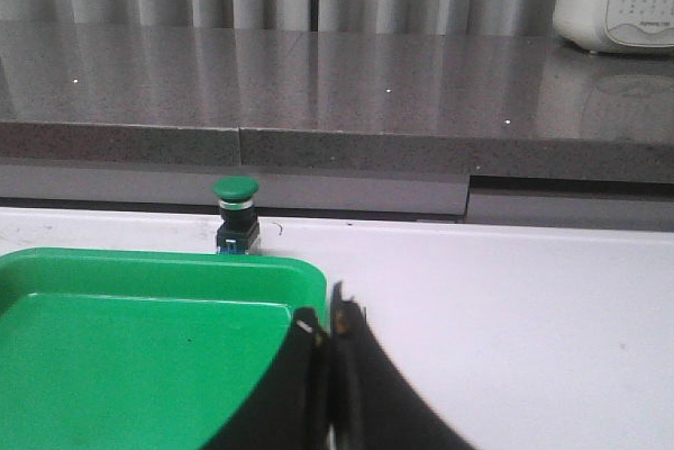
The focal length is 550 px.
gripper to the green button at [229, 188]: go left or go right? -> left
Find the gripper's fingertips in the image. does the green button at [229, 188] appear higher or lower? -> higher
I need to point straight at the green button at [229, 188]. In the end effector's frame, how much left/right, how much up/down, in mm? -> 76 to the left; 78 down
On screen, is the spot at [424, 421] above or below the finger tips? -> below
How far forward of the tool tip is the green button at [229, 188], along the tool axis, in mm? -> 321
